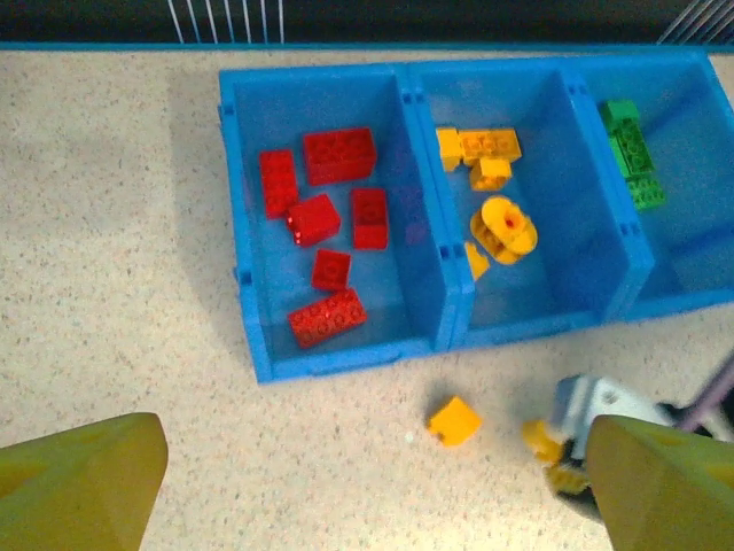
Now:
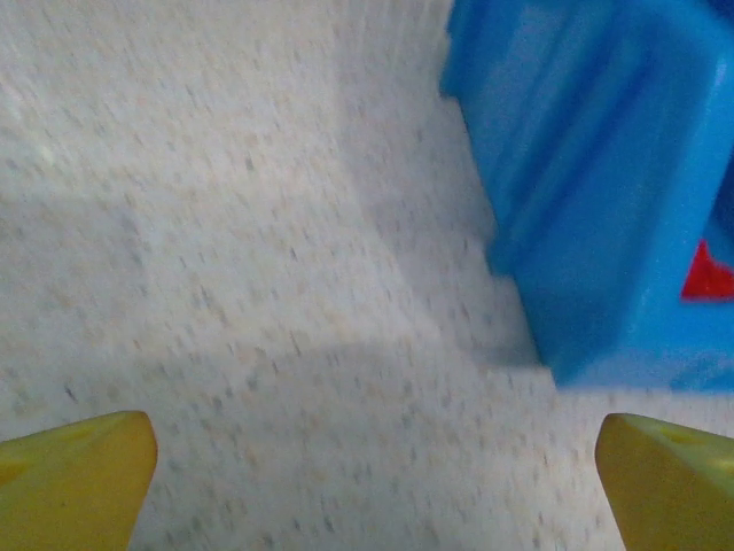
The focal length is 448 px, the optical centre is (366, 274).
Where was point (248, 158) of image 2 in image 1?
[127, 266]
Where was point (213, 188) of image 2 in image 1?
[112, 291]
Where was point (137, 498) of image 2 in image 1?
on the gripper
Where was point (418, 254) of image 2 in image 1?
[220, 312]
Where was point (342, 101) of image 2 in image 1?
[178, 204]
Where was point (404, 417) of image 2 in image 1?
[211, 396]
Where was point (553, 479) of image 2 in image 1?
[271, 411]
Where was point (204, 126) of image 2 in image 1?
[99, 247]
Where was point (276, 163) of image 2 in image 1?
[143, 266]
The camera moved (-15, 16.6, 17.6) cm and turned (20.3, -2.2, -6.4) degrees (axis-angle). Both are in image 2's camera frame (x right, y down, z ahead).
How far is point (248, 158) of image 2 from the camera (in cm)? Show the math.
Same point in image 1: (127, 266)
Lens distortion: small
Corrected for the turn = (127, 266) rotated by (-20.3, 2.2, 6.4) degrees = (131, 401)
Disparity in y = 401 − 158 = 243 px
Pixels from centre = 401 − 274 = 127 px
Depth = (focal length × move down − pixels from centre × move ahead) ÷ disparity = (448 × 16.6 − 127 × 17.6) ÷ 243 = (7436.8 − 2235.2) ÷ 243 = 5201.6 ÷ 243 = 21.4 cm
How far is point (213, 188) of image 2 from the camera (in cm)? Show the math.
Same point in image 1: (112, 291)
Lens distortion: small
Corrected for the turn = (112, 291) rotated by (-20.3, 2.2, 6.4) degrees = (109, 426)
Disparity in y = 426 − 188 = 238 px
Pixels from centre = 426 − 274 = 152 px
Depth = (focal length × move down − pixels from centre × move ahead) ÷ disparity = (448 × 16.6 − 152 × 17.6) ÷ 238 = (7436.8 − 2675.2) ÷ 238 = 4761.6 ÷ 238 = 20.0 cm
